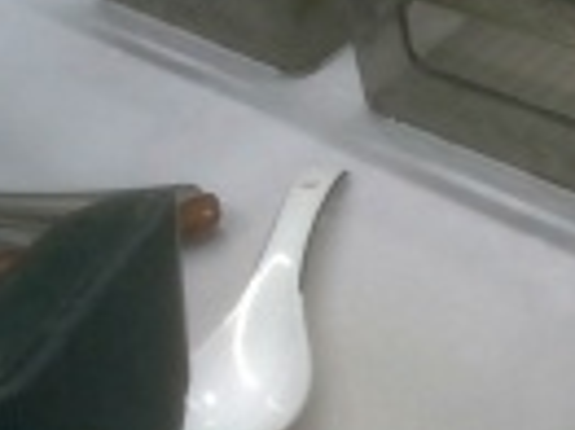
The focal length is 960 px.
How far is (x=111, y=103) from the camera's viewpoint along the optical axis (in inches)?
16.36

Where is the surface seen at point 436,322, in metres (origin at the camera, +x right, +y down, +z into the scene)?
(0.045, 0.032, 0.284)

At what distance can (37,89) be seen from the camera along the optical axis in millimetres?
437

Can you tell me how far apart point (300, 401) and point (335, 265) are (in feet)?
0.218

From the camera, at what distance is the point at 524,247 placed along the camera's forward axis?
0.974 ft

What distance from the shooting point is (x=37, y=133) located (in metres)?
0.411

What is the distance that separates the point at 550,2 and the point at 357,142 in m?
0.113

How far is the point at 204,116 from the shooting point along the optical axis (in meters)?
0.394

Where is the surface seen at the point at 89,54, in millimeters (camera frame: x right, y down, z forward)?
(-87, -73, 449)

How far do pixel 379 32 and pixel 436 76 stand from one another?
1.04 inches

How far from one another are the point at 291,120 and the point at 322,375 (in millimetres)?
128

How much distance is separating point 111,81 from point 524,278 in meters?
0.218

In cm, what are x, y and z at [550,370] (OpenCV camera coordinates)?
(7.4, 4.4, 26.1)

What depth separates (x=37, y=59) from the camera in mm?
456

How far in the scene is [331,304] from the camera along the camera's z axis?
0.299m

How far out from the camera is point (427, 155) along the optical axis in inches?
13.47

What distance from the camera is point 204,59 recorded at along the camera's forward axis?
16.77 inches

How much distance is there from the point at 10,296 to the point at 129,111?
33.5 centimetres
